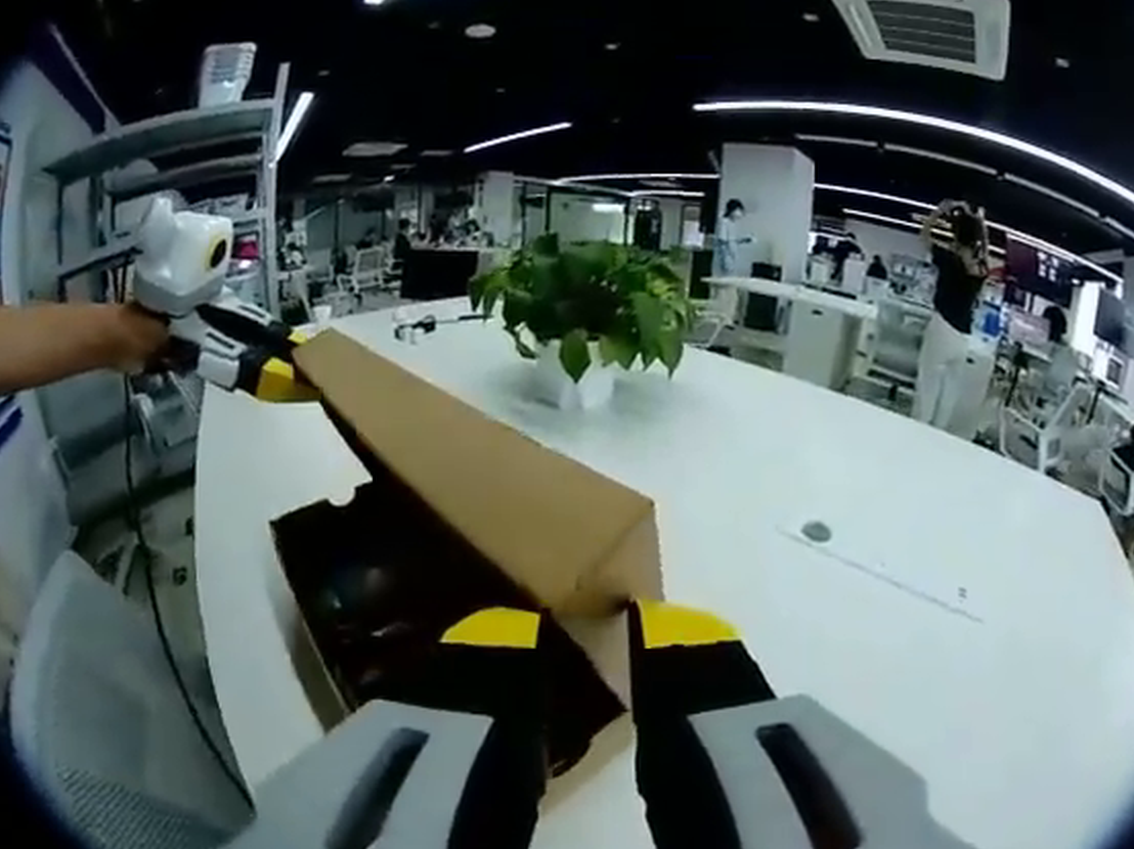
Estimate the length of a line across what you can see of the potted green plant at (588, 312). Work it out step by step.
Physical span ≈ 24.3 cm
Edge pixels: (544, 238), (623, 370)
Span in the image = sqrt((623 - 544)^2 + (370 - 238)^2) = 154 px
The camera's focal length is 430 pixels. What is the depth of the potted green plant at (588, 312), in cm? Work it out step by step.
Depth = focal length * physical span / span in the image = 430 * 24.3 / 154 = 67.9 cm
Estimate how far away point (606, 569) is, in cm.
11.3
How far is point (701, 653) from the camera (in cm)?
8.2
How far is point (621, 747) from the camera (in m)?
0.23
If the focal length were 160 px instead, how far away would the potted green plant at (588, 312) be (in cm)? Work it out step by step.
Depth = focal length * physical span / span in the image = 160 * 24.3 / 154 = 25.2 cm
